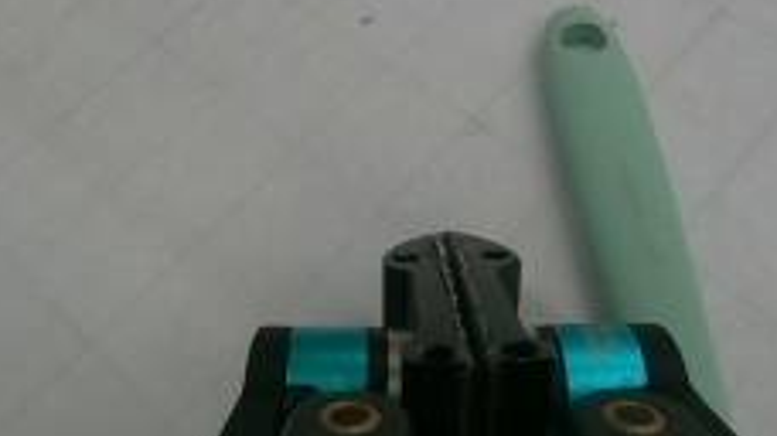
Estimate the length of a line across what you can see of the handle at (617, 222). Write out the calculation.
Actual span: about 1.6 cm
Endpoints: (583, 233), (677, 203)
Apparent span = sqrt((677 - 583)^2 + (233 - 203)^2) = 99 px
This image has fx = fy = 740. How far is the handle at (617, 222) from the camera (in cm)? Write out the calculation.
Distance from the camera = focal length * actual span / apparent span = 740 * 1.6 / 99 = 12.0 cm
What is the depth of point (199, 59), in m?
0.138
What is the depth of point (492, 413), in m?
0.077
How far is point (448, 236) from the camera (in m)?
0.107
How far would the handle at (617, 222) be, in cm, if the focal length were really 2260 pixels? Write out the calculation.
Distance from the camera = focal length * actual span / apparent span = 2260 * 1.6 / 99 = 36.5 cm
